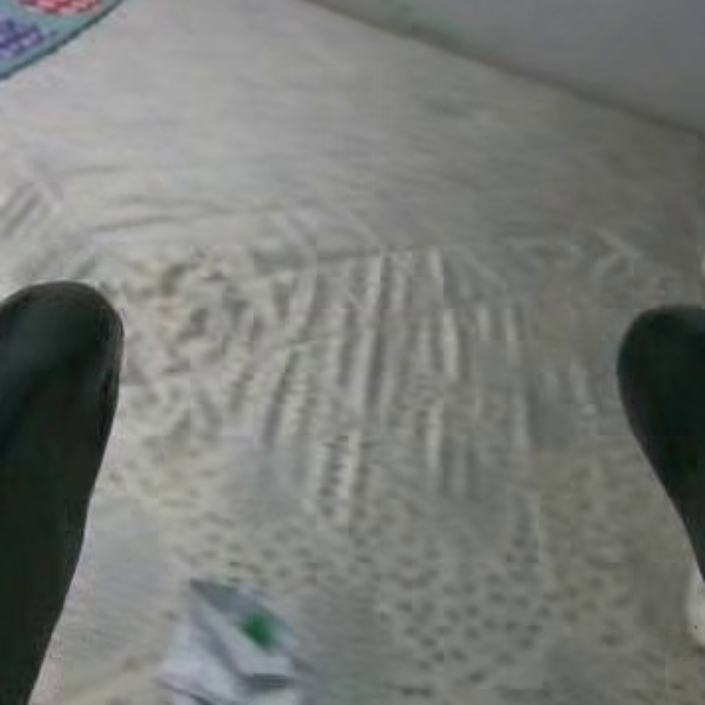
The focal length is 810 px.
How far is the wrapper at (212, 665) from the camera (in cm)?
46.9
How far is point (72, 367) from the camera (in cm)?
8.3
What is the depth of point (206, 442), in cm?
58.3
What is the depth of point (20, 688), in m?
0.074
